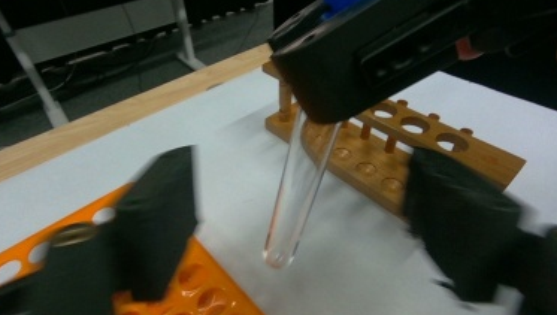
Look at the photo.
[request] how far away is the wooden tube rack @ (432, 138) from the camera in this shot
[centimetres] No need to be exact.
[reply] Roughly 25 centimetres
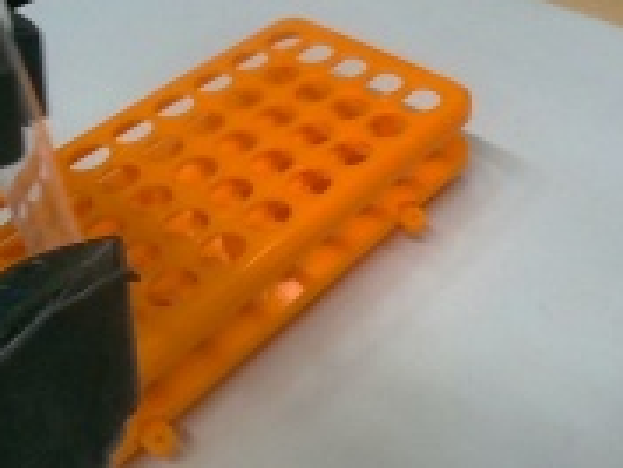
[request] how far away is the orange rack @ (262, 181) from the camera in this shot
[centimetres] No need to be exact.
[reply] Roughly 31 centimetres
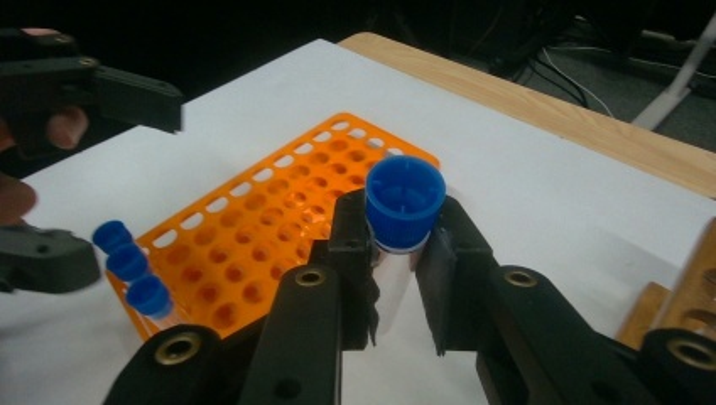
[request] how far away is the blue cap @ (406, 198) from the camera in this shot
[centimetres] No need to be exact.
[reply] Roughly 7 centimetres
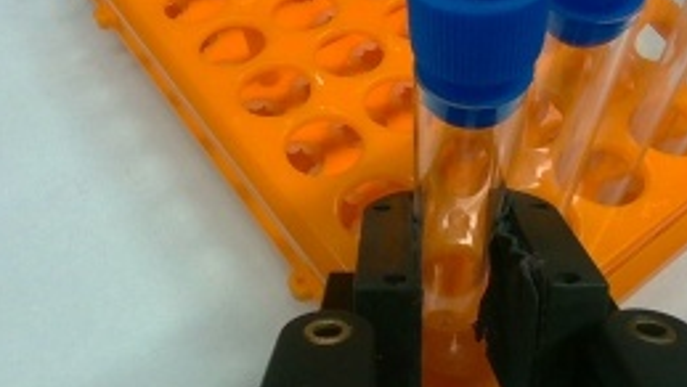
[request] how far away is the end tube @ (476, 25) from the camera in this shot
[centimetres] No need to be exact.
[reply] Roughly 5 centimetres
